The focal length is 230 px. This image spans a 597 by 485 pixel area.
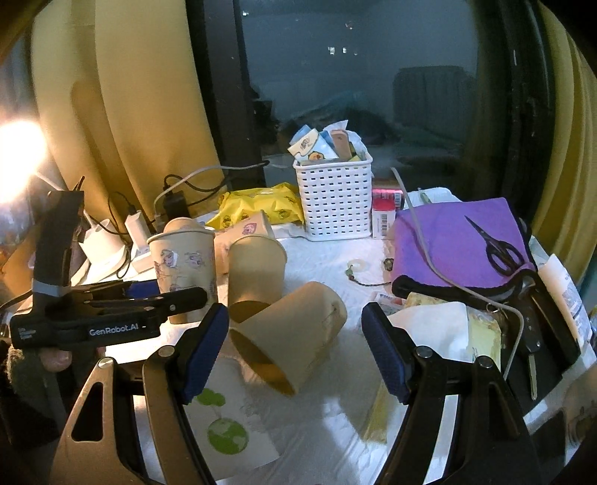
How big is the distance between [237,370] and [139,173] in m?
0.371

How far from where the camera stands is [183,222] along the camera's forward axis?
306mm

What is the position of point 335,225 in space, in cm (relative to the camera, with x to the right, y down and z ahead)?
(5.8, -2.9, 31.9)

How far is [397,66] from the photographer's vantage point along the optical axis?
36.0cm

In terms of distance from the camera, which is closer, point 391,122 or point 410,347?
point 410,347

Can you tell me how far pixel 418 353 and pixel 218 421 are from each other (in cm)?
11.9

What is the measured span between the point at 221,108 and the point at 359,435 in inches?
18.53

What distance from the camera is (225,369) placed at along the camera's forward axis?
13.7cm

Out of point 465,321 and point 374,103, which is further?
point 374,103

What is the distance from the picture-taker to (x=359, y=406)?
0.149 meters

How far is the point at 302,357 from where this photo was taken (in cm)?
14.6

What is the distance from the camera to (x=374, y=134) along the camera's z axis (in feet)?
1.457

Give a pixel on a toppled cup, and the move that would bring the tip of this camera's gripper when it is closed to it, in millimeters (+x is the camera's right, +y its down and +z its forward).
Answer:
[287,335], offset (-6, 24, 19)

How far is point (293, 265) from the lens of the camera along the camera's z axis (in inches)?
11.88

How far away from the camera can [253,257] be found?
233 millimetres

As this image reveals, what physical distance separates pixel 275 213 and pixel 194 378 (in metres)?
0.281

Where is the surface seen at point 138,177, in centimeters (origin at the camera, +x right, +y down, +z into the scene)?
(-28.1, -12.4, 33.2)

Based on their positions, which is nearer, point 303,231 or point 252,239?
point 252,239
